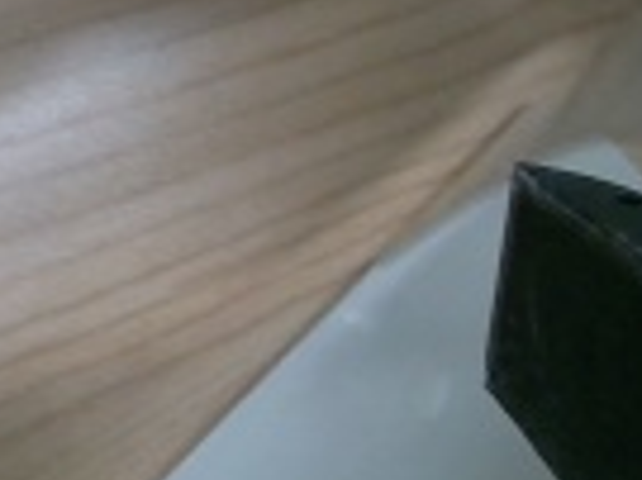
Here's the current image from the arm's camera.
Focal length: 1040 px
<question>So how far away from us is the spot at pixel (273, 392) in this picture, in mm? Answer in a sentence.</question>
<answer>The spot at pixel (273, 392) has a depth from the camera of 159 mm.</answer>
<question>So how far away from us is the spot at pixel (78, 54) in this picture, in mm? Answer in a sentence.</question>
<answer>The spot at pixel (78, 54) has a depth from the camera of 161 mm.</answer>
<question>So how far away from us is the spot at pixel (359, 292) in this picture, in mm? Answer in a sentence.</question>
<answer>The spot at pixel (359, 292) has a depth from the camera of 171 mm.</answer>
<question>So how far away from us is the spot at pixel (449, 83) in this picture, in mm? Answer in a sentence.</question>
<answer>The spot at pixel (449, 83) has a depth from the camera of 196 mm.</answer>
